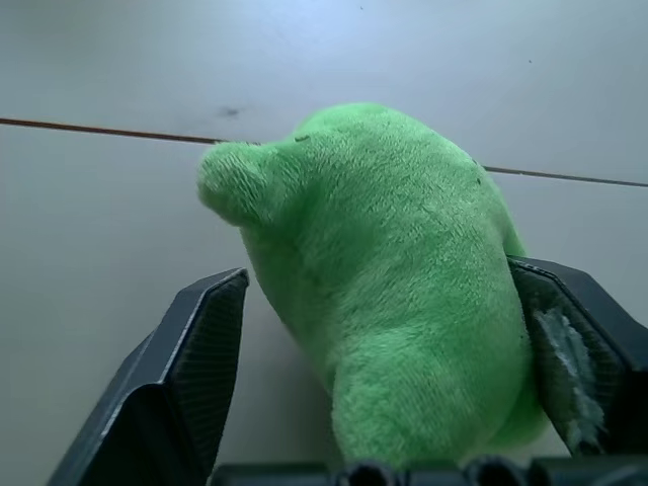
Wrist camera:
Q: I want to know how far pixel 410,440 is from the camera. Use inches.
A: 2.6 in.
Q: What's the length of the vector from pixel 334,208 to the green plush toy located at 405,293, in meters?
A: I get 0.024 m.
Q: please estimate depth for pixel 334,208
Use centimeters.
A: Its depth is about 8.8 cm.
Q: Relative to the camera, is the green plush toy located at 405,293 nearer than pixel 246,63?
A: yep
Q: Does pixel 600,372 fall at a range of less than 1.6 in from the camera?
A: nope
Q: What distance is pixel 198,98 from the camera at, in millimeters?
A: Estimated at 163 mm.
